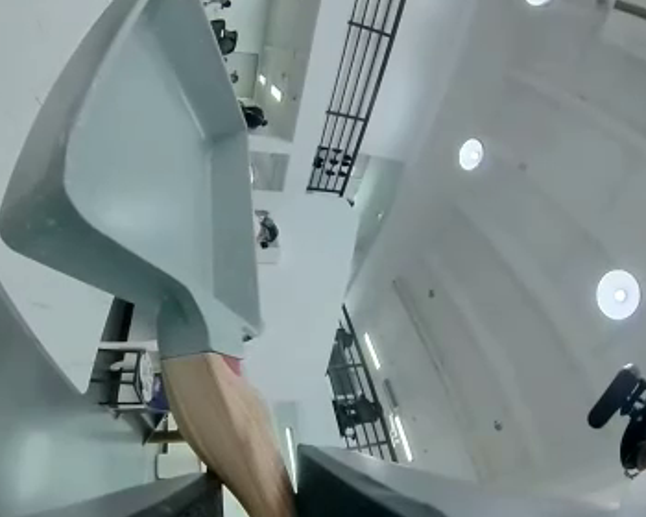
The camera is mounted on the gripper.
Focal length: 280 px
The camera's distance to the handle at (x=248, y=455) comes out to 0.3 ft.
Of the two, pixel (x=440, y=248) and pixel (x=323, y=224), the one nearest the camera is pixel (x=323, y=224).
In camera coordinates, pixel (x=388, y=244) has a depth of 22.3 ft.
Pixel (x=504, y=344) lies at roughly 14.2 ft from the camera.
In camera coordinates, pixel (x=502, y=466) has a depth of 12.3 ft.
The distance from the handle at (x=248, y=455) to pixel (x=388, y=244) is 22.7 ft.
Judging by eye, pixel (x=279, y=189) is 17.9 ft from the camera.
